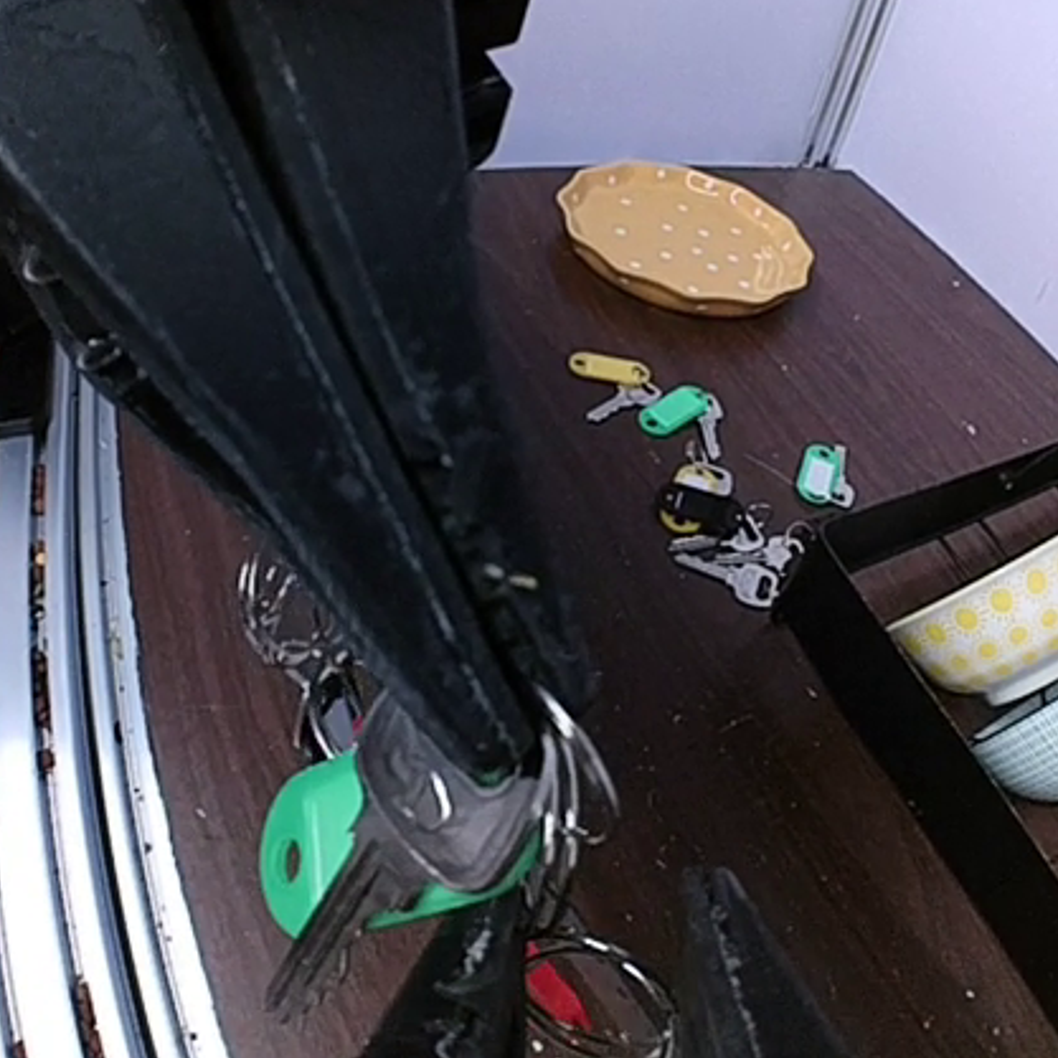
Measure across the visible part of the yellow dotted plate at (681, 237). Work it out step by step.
Physical size ≈ 19.1 cm
Edge pixels: (559, 199), (805, 281)
Size in the image = √((805 - 559)² + (281 - 199)²) = 259 px
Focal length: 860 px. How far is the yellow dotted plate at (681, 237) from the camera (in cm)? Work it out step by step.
Depth = focal length · physical size / size in the image = 860 · 19.1 / 259 = 63.4 cm
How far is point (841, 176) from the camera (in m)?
0.83
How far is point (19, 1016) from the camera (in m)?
0.21
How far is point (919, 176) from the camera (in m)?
0.78
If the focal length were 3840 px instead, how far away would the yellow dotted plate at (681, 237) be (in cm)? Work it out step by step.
Depth = focal length · physical size / size in the image = 3840 · 19.1 / 259 = 283.2 cm
